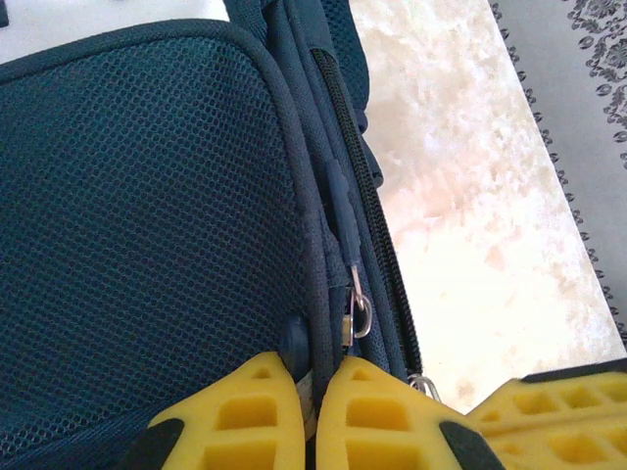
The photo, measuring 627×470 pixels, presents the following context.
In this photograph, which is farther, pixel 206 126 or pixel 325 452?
pixel 206 126

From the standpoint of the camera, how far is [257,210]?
123 millimetres

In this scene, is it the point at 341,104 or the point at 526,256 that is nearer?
the point at 341,104

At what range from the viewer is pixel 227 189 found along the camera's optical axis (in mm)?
127

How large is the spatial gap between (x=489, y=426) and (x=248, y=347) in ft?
0.24

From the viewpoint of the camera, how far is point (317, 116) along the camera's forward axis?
0.12 metres

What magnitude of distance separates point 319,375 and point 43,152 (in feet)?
0.40

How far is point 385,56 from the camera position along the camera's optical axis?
34.0 centimetres

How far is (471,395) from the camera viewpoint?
0.33 m

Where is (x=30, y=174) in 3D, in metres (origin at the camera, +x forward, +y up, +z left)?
(0.131, 0.022, 0.095)

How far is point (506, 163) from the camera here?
40.7 cm

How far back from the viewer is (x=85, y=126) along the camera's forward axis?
5.08 inches

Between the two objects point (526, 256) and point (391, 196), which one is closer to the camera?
point (391, 196)

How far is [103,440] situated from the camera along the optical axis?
127mm

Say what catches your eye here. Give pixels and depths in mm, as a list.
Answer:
- backpack (148,196): 129 mm

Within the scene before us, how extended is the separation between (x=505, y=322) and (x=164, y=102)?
1.194ft

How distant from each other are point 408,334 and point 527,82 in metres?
0.53

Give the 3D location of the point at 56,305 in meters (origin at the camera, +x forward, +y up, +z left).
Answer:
(0.130, -0.023, 0.086)
